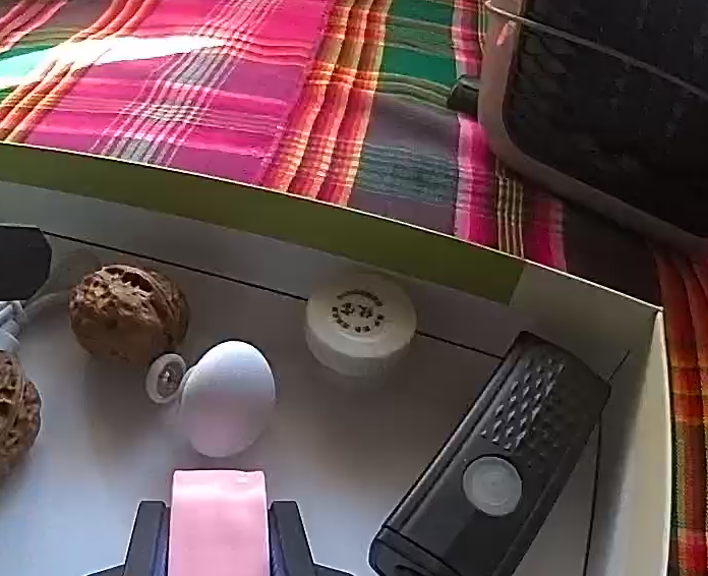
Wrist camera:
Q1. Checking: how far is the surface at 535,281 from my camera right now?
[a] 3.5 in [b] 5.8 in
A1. b

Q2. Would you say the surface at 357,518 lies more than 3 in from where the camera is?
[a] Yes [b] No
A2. a

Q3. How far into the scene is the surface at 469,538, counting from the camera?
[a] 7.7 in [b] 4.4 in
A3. b

